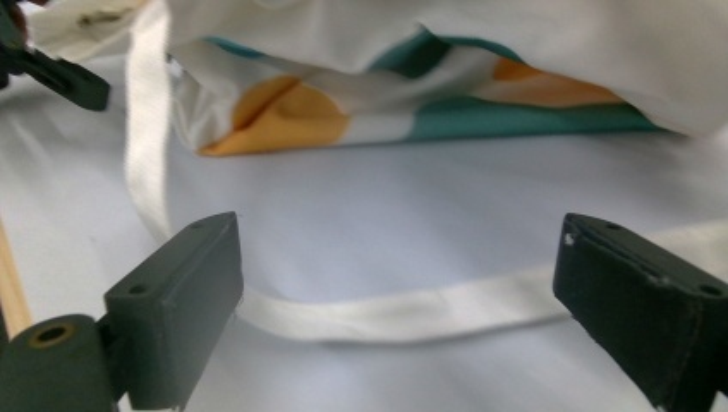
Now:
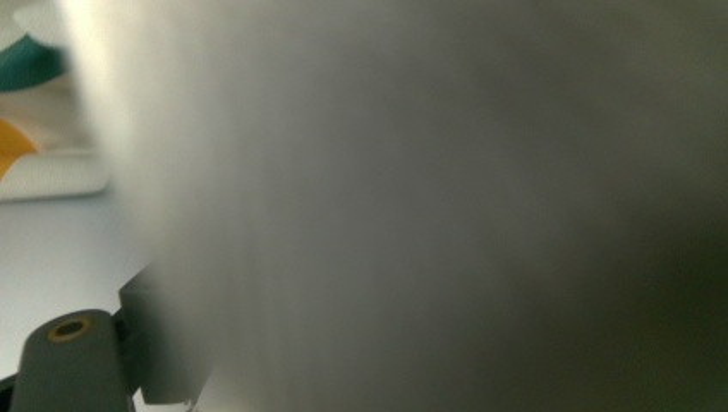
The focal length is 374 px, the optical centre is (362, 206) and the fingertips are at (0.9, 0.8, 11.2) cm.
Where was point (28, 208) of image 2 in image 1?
[348, 154]
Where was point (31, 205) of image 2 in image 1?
[349, 152]
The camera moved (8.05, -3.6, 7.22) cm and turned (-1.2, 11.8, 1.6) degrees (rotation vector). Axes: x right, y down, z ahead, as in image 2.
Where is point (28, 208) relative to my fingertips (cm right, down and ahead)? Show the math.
In image 1: (348, 154)
Lens distortion: small
Corrected for the turn = (348, 154) rotated by (1.2, -11.8, -1.6) degrees = (267, 146)
Shift in x = 267 − 28 = 239 px
Pixels from centre = 267 − 362 = -95 px
Depth = (focal length × move right − pixels from centre × move ahead) / shift = (374 × 8.05 − (-95) × 7.22) / 239 = (3010.7 − (-685.9)) / 239 = 3696.6 / 239 = 15.5 cm
Right of the camera ≈ -14.0 cm
Down from the camera ≈ 0.1 cm
From the fingertips = (right, down, depth) − fingertips = (-14.0, 0.1, 15.5) − (0.9, 0.8, 11.2) = (-14.9, -0.7, 4.3) cm
Between the fingers? no
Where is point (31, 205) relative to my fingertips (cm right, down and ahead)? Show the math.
In image 1: (349, 152)
Lens distortion: small
Corrected for the turn = (349, 152) rotated by (1.2, -11.8, -1.6) degrees = (268, 144)
Shift in x = 268 − 31 = 237 px
Pixels from centre = 268 − 362 = -94 px
Depth = (focal length × move right − pixels from centre × move ahead) / shift = (374 × 8.05 − (-94) × 7.22) / 237 = (3010.7 − (-678.68)) / 237 = 3689.38 / 237 = 15.6 cm
Right of the camera ≈ -14.0 cm
Down from the camera ≈ -0.1 cm
From the fingertips = (right, down, depth) − fingertips = (-14.0, -0.1, 15.6) − (0.9, 0.8, 11.2) = (-14.9, -0.9, 4.4) cm
Between the fingers? no
